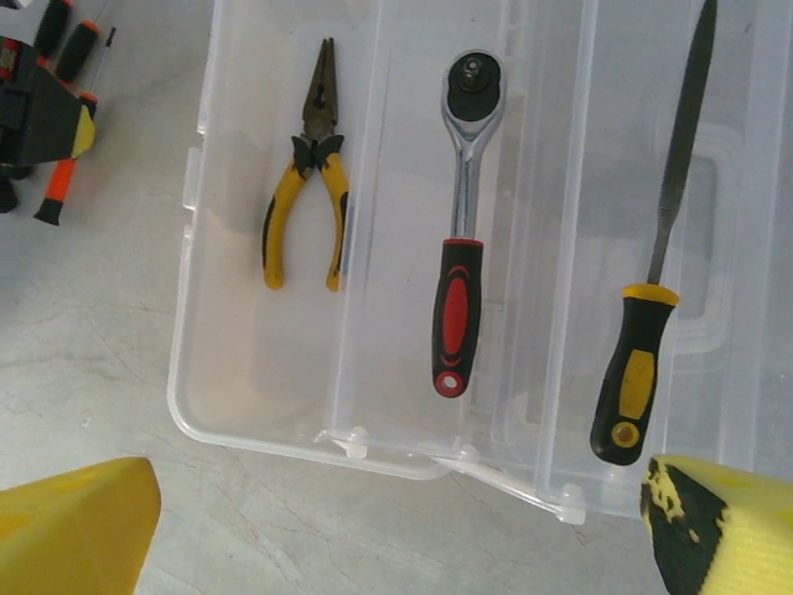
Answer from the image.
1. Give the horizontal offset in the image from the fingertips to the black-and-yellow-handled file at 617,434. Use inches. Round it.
3 in right
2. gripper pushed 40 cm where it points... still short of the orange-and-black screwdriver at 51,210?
No
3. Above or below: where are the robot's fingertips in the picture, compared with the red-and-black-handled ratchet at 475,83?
Below
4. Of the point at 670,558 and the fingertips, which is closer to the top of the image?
The fingertips
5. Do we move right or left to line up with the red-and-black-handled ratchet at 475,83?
Right
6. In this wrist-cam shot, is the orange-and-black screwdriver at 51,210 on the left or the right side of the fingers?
Left
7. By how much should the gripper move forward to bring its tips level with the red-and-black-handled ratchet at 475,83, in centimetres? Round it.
About 16 cm
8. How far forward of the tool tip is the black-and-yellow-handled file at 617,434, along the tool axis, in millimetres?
About 55 mm
